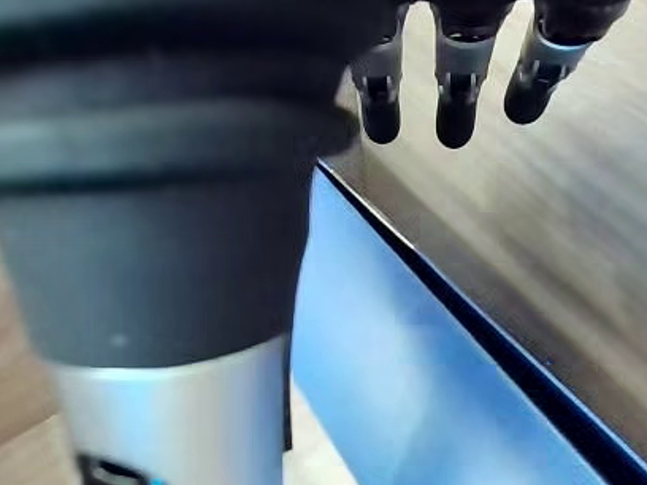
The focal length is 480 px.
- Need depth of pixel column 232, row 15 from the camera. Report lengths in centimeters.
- 4.8 centimeters
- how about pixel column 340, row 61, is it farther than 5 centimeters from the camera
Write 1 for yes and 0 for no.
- 1
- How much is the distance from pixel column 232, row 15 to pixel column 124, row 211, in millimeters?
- 23 millimeters
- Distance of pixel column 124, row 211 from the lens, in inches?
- 2.0 inches
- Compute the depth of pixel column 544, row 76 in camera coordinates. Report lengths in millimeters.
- 138 millimeters
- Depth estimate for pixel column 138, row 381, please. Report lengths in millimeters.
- 59 millimeters
